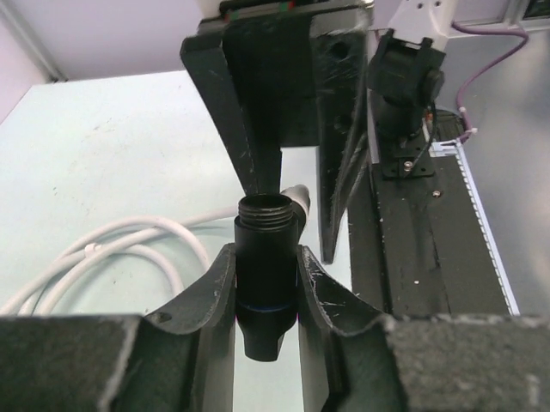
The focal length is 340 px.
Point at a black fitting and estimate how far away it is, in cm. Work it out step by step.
Pixel: (265, 257)
Opposite edges: (266, 194), (266, 360)
Span in the image = 360 - 194 = 166 px
Physical span ≈ 6.5 cm
Distance from the camera = focal length × physical span / span in the image = 340 × 6.5 / 166 = 13.3 cm
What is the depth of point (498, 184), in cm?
44.2
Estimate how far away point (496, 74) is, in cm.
57.5
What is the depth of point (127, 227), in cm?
48.6
